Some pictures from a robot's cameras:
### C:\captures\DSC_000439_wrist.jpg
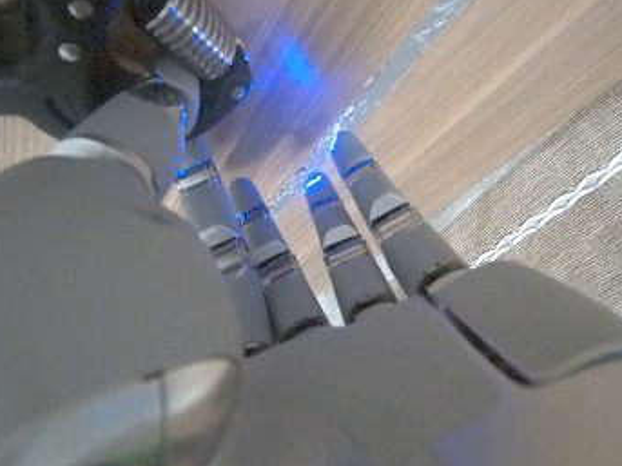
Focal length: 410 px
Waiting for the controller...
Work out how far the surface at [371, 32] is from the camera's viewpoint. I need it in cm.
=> 13 cm
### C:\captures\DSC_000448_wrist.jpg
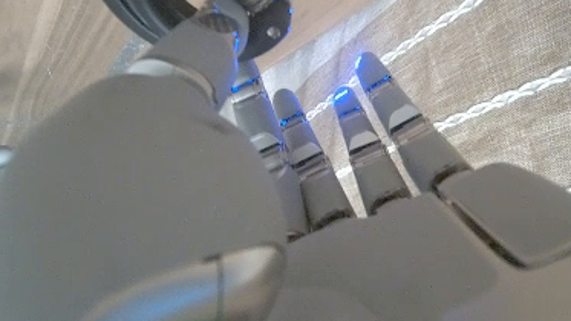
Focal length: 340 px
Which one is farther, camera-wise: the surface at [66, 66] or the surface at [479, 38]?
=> the surface at [66, 66]
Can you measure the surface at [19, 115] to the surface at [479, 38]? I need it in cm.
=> 64 cm
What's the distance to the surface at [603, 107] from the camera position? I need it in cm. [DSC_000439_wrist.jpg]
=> 29 cm
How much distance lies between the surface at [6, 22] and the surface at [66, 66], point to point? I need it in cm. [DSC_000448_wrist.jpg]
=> 12 cm
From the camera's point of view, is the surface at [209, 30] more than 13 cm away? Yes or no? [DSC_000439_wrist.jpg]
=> no
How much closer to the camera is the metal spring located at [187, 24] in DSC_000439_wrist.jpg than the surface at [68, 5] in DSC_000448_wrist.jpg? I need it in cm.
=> 21 cm
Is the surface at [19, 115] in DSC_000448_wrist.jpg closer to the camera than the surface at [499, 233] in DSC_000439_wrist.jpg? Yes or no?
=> no
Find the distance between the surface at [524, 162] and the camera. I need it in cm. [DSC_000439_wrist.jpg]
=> 33 cm
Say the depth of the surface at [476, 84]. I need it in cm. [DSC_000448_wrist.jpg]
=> 32 cm
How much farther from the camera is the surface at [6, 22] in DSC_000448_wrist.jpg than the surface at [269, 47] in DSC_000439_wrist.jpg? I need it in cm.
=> 18 cm
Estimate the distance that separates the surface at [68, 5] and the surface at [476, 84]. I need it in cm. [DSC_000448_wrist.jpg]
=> 37 cm
